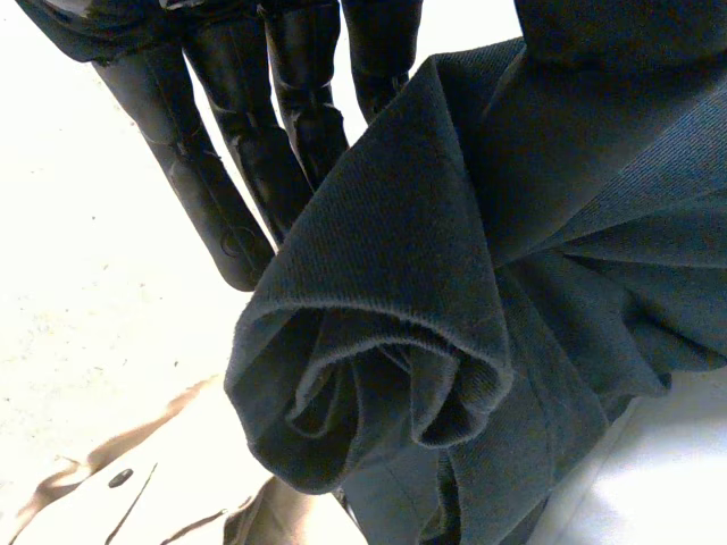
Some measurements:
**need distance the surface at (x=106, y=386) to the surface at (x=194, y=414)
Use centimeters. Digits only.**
36

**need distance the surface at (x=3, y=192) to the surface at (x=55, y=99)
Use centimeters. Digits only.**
14

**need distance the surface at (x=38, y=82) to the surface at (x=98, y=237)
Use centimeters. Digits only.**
21

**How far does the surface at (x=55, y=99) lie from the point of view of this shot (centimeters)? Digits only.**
57

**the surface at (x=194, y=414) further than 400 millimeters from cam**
No

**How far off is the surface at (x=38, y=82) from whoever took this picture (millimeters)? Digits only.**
566

